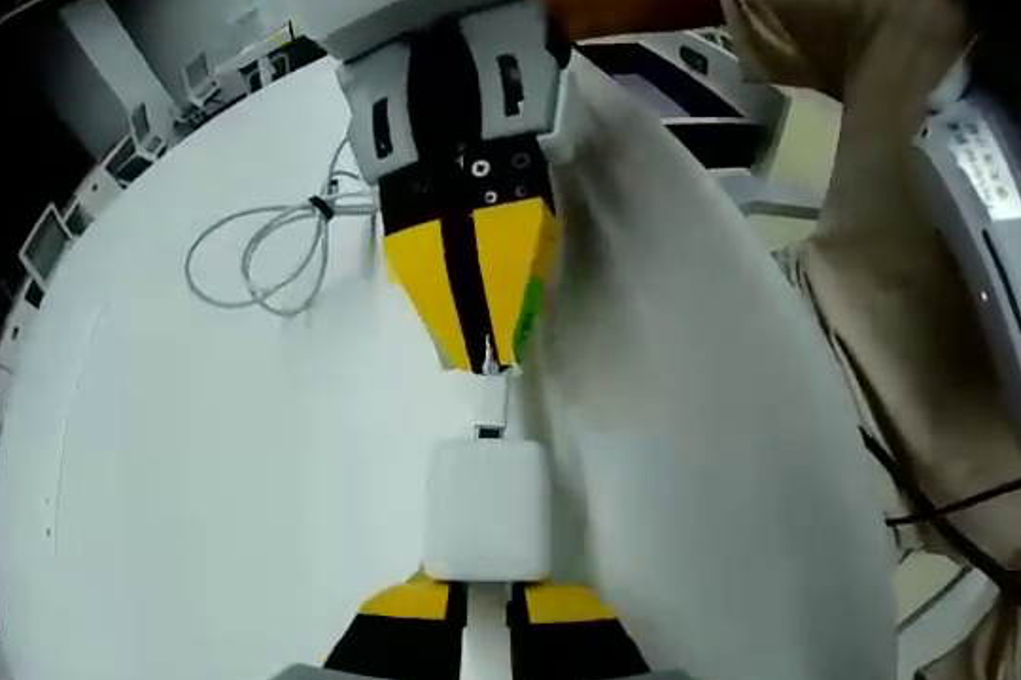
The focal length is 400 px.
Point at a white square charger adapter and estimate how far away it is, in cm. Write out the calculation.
Location: (488, 486)
Endpoints: (430, 509), (547, 509)
Apparent span = 547 - 430 = 117 px
True span ≈ 3.1 cm
Depth = focal length · true span / apparent span = 400 · 3.1 / 117 = 10.6 cm
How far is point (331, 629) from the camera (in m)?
0.131
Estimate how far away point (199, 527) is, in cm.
16.2
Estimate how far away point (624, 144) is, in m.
0.205
